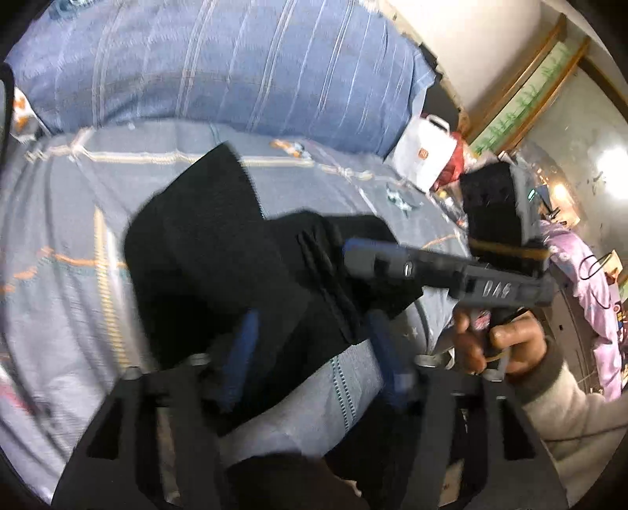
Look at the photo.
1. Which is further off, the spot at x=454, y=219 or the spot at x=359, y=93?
spot at x=454, y=219
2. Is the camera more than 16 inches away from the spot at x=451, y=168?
yep
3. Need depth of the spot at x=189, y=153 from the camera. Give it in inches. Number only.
10.4
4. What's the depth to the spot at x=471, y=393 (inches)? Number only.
2.4
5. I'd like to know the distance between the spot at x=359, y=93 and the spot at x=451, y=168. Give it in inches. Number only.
18.5
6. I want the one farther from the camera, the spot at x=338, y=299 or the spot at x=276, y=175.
spot at x=276, y=175
